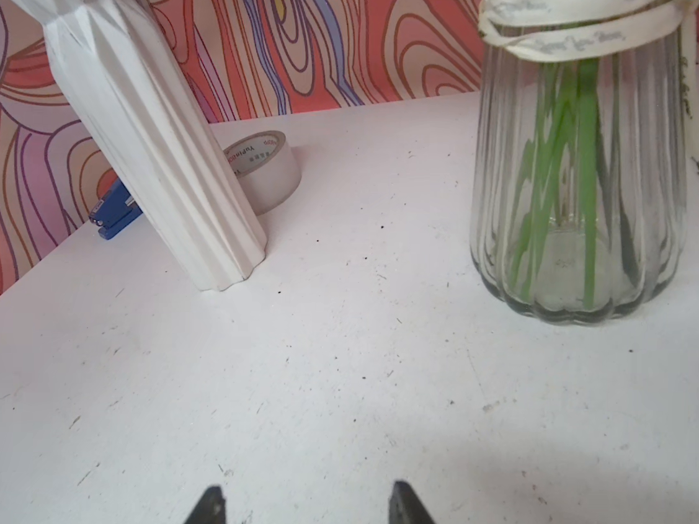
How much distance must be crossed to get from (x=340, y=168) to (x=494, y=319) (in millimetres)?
259

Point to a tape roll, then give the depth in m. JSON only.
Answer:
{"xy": [267, 167], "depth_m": 0.423}

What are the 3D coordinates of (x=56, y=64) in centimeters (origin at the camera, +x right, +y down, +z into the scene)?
(-18.9, -11.8, 25.2)

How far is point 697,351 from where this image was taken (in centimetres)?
21.5

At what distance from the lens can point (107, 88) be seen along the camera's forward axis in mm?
258

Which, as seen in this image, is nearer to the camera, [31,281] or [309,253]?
[309,253]

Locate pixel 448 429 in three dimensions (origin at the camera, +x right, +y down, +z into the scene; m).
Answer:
(0.050, 0.081, 0.220)

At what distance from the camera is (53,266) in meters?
0.516

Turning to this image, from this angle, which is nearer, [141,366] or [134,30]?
[134,30]

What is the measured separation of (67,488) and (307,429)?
173 millimetres

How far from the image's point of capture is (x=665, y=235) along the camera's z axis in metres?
0.229

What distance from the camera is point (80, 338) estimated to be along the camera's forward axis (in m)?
0.381

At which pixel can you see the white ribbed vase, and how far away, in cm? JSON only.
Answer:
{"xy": [154, 109], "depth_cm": 27.8}

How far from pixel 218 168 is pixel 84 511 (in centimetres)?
24.0

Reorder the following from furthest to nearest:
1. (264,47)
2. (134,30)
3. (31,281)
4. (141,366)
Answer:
(264,47) > (31,281) > (141,366) > (134,30)

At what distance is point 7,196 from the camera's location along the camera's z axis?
21.58 inches

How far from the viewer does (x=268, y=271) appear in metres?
0.365

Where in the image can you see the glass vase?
(573,186)

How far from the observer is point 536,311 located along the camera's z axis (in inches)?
9.69

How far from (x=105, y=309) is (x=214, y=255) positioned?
0.520 ft
